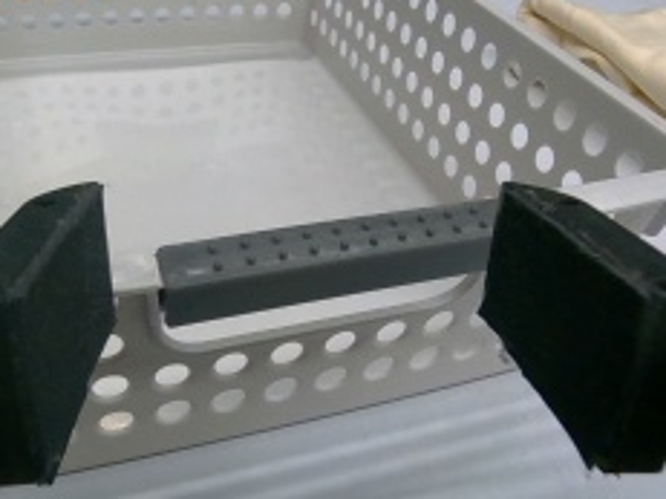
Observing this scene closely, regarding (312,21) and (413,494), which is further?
(312,21)

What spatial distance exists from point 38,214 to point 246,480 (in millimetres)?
107

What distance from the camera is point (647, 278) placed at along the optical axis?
0.270 feet

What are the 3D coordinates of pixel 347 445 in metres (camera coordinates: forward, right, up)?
(0.182, 0.004, -0.057)

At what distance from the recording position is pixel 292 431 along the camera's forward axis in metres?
0.18

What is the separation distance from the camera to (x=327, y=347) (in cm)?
16.5

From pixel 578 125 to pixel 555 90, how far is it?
1.5cm

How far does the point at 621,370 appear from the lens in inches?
3.28

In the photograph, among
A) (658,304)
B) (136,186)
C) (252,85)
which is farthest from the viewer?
(252,85)

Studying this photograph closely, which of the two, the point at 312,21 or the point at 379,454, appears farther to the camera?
the point at 312,21

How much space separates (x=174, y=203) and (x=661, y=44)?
0.28 m

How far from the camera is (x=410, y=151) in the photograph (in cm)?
29.4

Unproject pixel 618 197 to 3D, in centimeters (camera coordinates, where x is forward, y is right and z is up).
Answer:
(14.9, 6.4, 1.2)

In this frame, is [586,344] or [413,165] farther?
[413,165]

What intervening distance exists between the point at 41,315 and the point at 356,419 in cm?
13.0

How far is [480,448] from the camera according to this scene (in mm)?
189

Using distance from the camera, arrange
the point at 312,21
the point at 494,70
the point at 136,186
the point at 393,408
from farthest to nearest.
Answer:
the point at 312,21 → the point at 136,186 → the point at 494,70 → the point at 393,408

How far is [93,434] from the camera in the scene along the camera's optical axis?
0.497ft

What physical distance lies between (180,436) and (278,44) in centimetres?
28.0

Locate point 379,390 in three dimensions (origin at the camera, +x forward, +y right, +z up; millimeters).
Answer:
(188, 13, -42)

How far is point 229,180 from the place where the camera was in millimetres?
275

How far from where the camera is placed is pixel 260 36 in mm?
378

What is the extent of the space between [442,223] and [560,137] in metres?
0.10
